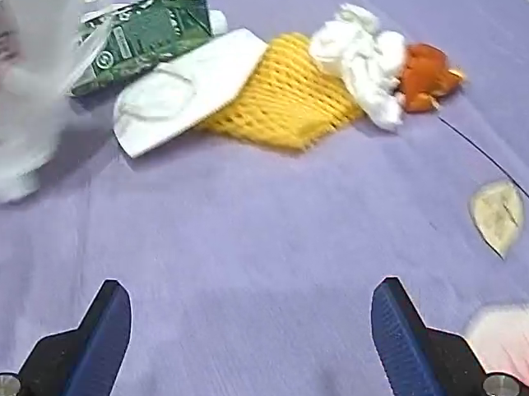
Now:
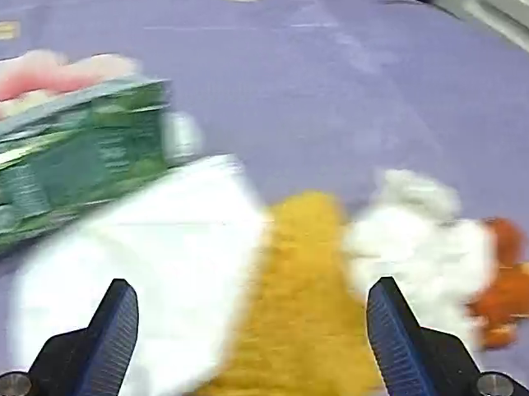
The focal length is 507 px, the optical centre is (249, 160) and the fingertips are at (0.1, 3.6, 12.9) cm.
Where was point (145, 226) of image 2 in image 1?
[195, 60]
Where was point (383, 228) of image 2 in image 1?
[329, 34]
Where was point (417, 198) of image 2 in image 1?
[354, 17]
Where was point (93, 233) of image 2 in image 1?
[163, 70]
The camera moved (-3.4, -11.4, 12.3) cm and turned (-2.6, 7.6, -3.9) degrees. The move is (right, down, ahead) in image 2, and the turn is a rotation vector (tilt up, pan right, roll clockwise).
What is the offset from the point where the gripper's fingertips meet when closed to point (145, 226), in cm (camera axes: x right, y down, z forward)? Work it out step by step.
Same point in image 1: (195, 60)
Lens distortion: small
Corrected for the turn = (195, 60) rotated by (2.6, -7.6, 3.9) degrees = (133, 27)
Disparity in y = 27 − 226 = -199 px
Pixels from centre = 27 − 160 = -133 px
Depth = (focal length × move down − pixels from centre × move ahead) / disparity = (507 × (-11.4) − (-133) × 12.3) / (-199) = (-5779.8 − (-1635.9)) / (-199) = -4143.9 / (-199) = 20.8 cm
Right of the camera ≈ -4.4 cm
Down from the camera ≈ 2.8 cm
Offset = (right, down, depth) − fingertips = (-4.4, 2.8, 20.8) − (0.1, 3.6, 12.9) = (-4.5, -0.8, 7.9) cm
If I closed now, would that point be between the fingertips? no
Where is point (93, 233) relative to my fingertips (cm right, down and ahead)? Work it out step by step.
Same point in image 1: (163, 70)
Lens distortion: small
Corrected for the turn = (163, 70) rotated by (2.6, -7.6, 3.9) degrees = (98, 35)
Disparity in y = 35 − 233 = -198 px
Pixels from centre = 35 − 160 = -125 px
Depth = (focal length × move down − pixels from centre × move ahead) / disparity = (507 × (-11.4) − (-125) × 12.3) / (-198) = (-5779.8 − (-1537.5)) / (-198) = -4242.3 / (-198) = 21.4 cm
Right of the camera ≈ -6.9 cm
Down from the camera ≈ 3.2 cm
Offset = (right, down, depth) − fingertips = (-6.9, 3.2, 21.4) − (0.1, 3.6, 12.9) = (-7.0, -0.4, 8.5) cm
If I closed now, would that point be between the fingertips? no
